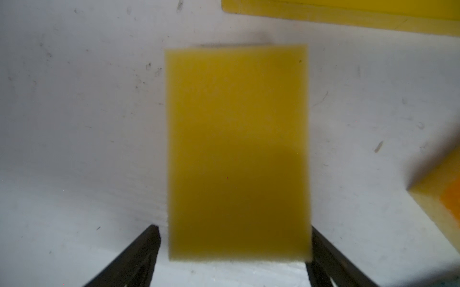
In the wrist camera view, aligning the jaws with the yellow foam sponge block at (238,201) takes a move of 0.6 cm to the right and 2.7 cm up.
